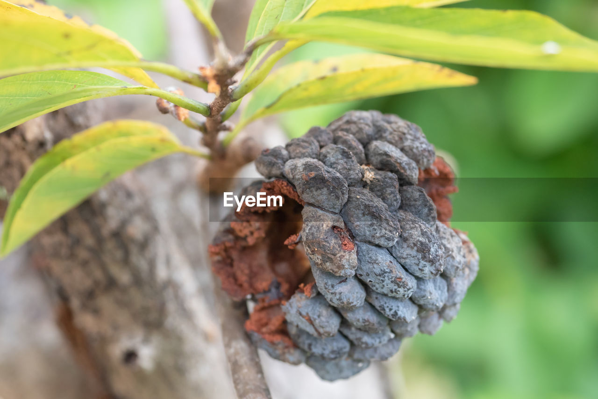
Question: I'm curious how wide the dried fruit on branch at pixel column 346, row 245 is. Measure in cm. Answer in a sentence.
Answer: From the image, the width of the dried fruit on branch at pixel column 346, row 245 is estimated at 5.9 centimeters.

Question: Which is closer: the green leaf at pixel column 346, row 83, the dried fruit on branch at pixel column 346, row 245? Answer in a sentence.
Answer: In this photo, of the green leaf at pixel column 346, row 83 and the dried fruit on branch at pixel column 346, row 245, the one closer to the camera is the dried fruit on branch.

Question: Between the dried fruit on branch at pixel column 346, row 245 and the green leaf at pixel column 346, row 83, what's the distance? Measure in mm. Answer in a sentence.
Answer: From the dried fruit on branch at pixel column 346, row 245 to the green leaf at pixel column 346, row 83 it is 46 millimeters.

